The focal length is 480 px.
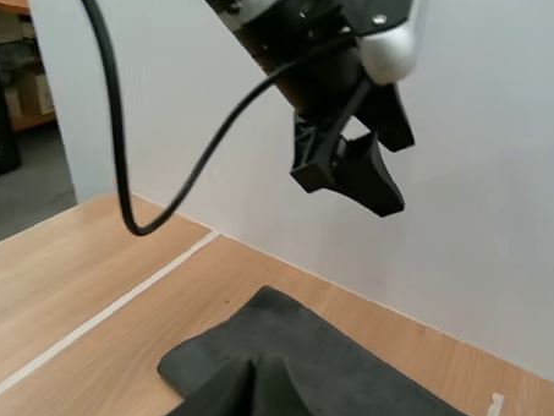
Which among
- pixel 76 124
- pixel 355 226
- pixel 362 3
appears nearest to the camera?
pixel 362 3

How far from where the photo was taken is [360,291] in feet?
2.084

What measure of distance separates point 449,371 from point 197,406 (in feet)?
1.708

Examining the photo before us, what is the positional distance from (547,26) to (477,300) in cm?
30.1

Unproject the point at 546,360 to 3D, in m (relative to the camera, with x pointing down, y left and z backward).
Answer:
(0.179, -0.317, -0.520)

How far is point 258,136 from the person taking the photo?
0.618 m

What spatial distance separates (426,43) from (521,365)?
1.278ft

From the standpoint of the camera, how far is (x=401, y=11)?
0.821 feet

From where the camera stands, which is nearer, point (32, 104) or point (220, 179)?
point (220, 179)

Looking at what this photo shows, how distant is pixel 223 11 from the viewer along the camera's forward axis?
30.3 cm

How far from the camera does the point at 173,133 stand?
2.302 feet

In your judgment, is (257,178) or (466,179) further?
(257,178)

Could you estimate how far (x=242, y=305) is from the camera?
1.988ft

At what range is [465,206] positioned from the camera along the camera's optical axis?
50.2cm

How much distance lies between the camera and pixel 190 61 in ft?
2.055

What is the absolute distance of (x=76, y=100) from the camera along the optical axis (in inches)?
31.05

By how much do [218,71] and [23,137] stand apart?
93.65 inches

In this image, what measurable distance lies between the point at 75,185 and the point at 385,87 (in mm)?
711

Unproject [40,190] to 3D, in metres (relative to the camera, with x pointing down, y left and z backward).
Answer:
(-0.075, 1.047, -2.200)

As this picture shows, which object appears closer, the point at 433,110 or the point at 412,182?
the point at 433,110

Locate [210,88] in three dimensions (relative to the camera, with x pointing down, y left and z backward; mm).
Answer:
(-151, 83, -627)

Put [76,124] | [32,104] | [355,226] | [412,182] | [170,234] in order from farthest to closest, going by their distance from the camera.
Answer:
1. [32,104]
2. [76,124]
3. [170,234]
4. [355,226]
5. [412,182]

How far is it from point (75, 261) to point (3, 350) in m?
0.160
